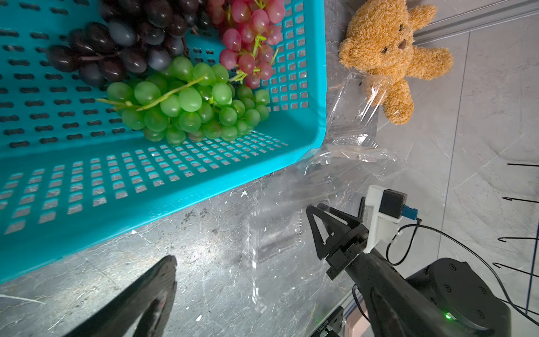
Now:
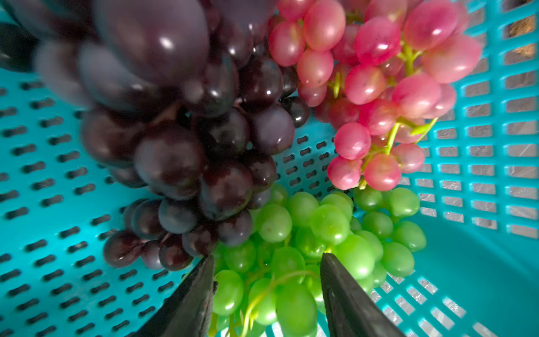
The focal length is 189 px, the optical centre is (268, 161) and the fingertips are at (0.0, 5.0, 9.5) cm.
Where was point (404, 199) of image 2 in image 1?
[262, 93]
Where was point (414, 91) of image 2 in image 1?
[260, 16]
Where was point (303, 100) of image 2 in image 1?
[209, 15]
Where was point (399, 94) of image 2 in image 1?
[254, 17]
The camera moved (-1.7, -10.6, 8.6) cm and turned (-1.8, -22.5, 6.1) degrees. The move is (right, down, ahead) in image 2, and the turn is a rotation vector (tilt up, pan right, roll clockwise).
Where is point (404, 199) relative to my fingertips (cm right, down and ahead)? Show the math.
Same point in image 1: (262, 93)
Lens distortion: small, but non-square pixels can throw off triangulation
Estimated depth ≈ 12.3 cm
Right of the camera ≈ 8.9 cm
Down from the camera ≈ 2.3 cm
Offset = (right, down, depth) - fingertips = (8.9, 2.3, 12.3) - (0.0, 5.0, 9.5) = (8.9, -2.7, 2.8) cm
If I closed now, would that point be between the fingertips? no
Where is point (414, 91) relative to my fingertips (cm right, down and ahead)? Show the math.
Same point in image 1: (260, 16)
Lens distortion: small
With the camera's turn undone = (260, 16) rotated by (1.8, 22.5, -6.1) degrees = (320, -3)
Parallax in x = 320 - 414 = -94 px
Pixels from centre = 320 - 268 = 52 px
Depth = (focal length · move right - pixels from centre · move ahead) / parallax = (189 · (-1.7) - 52 · 8.6) / (-94) = (-321.3 - 447.2) / (-94) = -768.5 / (-94) = 8.2 cm
Right of the camera ≈ 6.3 cm
Down from the camera ≈ -2.8 cm
Offset = (right, down, depth) - fingertips = (6.3, -2.8, 8.2) - (0.0, 5.0, 9.5) = (6.3, -7.8, -1.3) cm
If I closed now, would that point be between the fingertips? no
